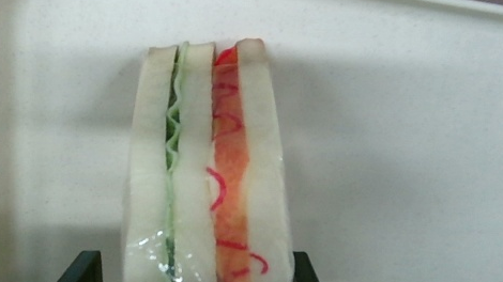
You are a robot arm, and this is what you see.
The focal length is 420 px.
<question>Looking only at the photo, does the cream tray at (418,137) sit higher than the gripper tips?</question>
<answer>yes</answer>
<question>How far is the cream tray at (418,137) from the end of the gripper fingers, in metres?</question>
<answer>0.114 meters</answer>
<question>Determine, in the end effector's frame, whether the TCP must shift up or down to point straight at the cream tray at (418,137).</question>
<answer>up</answer>
